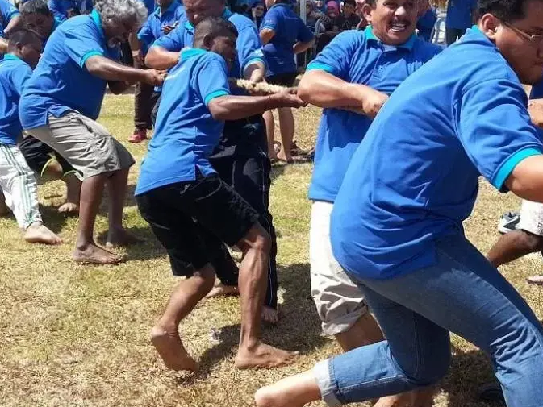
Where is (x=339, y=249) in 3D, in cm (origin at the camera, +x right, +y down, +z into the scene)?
(24, 16, 317)

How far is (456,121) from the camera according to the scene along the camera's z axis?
2761 mm

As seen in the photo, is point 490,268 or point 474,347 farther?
point 474,347

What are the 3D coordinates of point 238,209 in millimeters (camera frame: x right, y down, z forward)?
(-159, 24, 4502)

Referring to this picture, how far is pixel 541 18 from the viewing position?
278 centimetres

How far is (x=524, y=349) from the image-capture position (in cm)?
297

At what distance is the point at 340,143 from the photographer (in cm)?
400

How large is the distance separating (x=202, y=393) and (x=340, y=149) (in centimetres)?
132

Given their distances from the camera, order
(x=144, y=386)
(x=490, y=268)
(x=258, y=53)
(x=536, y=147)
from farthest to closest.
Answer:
(x=258, y=53)
(x=144, y=386)
(x=490, y=268)
(x=536, y=147)

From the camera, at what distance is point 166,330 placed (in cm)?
443

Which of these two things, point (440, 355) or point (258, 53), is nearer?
point (440, 355)

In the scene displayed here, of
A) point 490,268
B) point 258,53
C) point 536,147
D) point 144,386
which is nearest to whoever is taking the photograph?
point 536,147

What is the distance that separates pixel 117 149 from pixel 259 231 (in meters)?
2.25

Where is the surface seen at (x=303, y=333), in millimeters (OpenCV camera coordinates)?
(184, 712, 5047)

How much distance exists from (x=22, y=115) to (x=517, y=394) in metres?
4.63

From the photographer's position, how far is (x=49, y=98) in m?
6.51

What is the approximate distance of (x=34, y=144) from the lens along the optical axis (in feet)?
25.1

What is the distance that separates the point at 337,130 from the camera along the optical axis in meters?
4.01

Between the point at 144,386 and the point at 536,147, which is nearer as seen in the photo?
the point at 536,147

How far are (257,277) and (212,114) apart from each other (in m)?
0.84

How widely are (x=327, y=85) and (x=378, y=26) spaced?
417mm

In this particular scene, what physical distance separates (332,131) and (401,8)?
637 millimetres

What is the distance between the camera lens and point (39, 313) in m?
5.45
